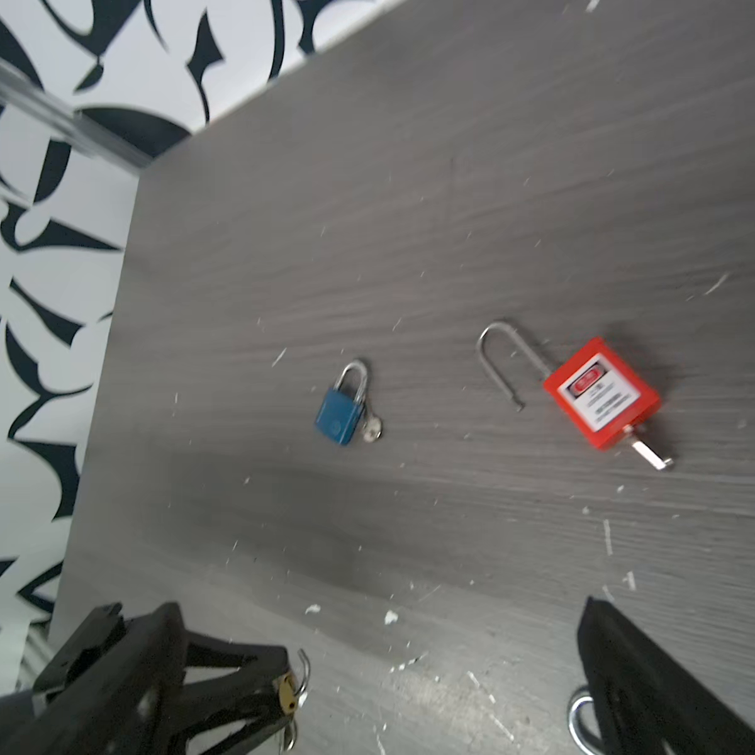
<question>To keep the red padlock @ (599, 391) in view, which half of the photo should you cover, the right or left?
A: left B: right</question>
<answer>A</answer>
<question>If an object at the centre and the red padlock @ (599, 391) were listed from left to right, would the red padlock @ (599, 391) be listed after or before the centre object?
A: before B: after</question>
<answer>B</answer>
